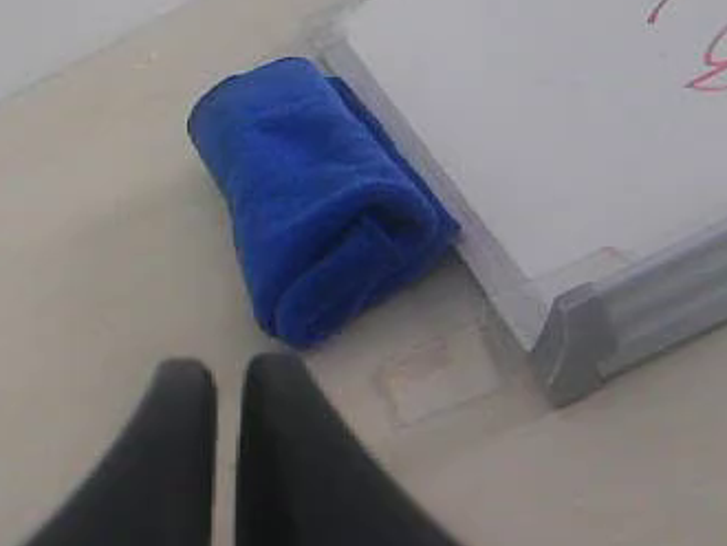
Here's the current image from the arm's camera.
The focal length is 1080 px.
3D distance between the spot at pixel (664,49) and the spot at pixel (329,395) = 19 centimetres
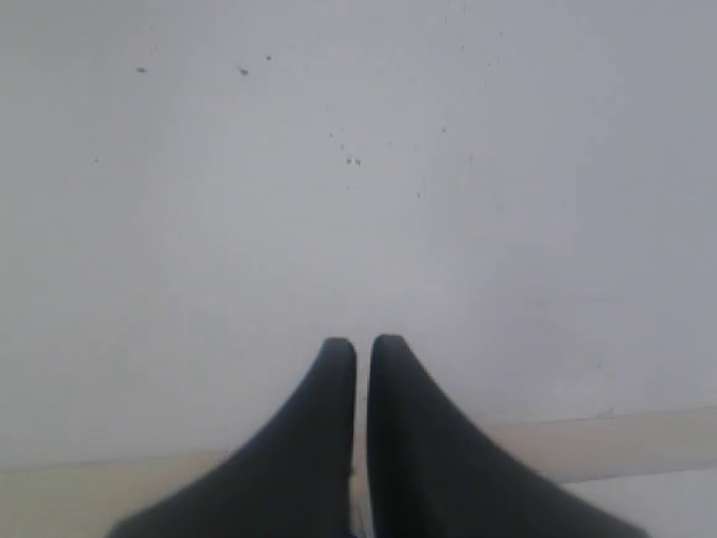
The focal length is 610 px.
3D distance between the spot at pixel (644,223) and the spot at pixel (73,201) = 60 centimetres
